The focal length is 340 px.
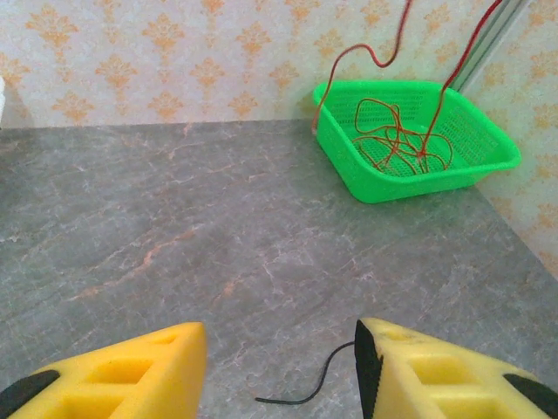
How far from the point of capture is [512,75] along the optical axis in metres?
0.68

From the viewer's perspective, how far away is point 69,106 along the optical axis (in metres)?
0.54

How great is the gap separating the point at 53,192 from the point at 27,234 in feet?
0.24

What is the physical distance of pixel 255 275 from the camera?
468 mm

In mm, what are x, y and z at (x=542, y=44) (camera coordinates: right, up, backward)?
(490, 302, -622)

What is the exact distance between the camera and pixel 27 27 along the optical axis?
447mm

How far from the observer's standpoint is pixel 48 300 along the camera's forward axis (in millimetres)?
389

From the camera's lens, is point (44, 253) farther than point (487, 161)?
No

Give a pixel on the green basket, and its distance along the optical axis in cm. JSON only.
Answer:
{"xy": [349, 166], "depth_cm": 57.2}

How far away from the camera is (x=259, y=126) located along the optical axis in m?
0.68

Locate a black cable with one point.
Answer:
(313, 393)

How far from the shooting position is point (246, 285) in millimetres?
456

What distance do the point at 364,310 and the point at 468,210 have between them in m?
0.34

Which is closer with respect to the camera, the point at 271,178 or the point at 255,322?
the point at 255,322

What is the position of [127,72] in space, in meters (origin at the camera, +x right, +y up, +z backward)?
(-0.230, 0.216, -0.533)

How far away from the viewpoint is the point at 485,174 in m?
0.63

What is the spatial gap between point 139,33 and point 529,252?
2.469ft

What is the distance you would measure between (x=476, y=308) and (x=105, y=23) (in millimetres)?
678

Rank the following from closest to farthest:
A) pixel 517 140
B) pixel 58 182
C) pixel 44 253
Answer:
pixel 44 253
pixel 58 182
pixel 517 140
